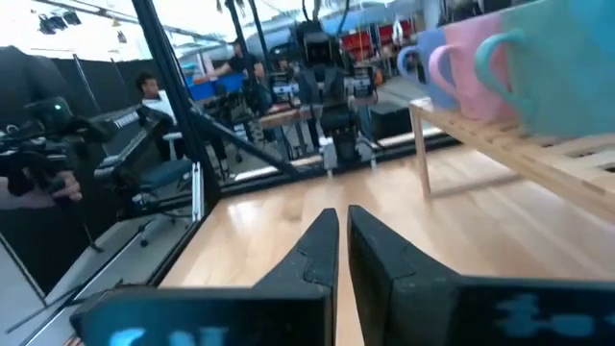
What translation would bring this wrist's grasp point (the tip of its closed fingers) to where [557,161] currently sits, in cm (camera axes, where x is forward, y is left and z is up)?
(8.3, -14.5, 2.5)

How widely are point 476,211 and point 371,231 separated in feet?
1.455

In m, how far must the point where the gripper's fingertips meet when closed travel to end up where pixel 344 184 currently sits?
0.579

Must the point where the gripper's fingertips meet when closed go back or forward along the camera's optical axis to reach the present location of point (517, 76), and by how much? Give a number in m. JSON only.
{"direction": "forward", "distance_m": 0.118}

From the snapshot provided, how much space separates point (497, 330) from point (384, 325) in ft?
0.111

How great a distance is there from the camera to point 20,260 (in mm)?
2009

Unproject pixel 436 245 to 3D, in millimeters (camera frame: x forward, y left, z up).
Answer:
(413, -171, -96)

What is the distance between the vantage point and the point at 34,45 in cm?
284.1

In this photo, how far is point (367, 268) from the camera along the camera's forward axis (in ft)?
0.249

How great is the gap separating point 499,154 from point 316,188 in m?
0.473

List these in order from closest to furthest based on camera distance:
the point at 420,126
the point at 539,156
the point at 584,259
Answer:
the point at 539,156 → the point at 584,259 → the point at 420,126

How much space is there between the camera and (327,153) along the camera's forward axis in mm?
752

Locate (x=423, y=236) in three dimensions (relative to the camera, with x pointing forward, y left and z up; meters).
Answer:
(0.438, -0.162, -0.090)

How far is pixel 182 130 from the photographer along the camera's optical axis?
29.25 inches

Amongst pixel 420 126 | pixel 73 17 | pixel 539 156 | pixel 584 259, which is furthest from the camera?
pixel 73 17

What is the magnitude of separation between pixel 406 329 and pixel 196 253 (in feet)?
1.847

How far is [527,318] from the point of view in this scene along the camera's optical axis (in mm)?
35

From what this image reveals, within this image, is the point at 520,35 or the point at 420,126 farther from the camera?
the point at 420,126

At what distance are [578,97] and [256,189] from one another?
2.197ft

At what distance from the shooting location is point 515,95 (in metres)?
0.235

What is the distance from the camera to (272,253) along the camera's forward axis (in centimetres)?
49.6

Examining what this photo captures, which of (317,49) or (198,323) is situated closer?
(198,323)

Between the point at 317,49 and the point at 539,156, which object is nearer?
the point at 539,156

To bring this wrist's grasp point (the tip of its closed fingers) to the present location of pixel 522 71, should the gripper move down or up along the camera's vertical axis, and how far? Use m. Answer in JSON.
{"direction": "up", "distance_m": 0.091}

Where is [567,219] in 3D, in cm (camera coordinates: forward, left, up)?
(39.4, -33.1, -6.0)

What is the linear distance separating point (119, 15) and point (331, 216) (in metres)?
4.420

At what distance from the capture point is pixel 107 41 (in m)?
3.453
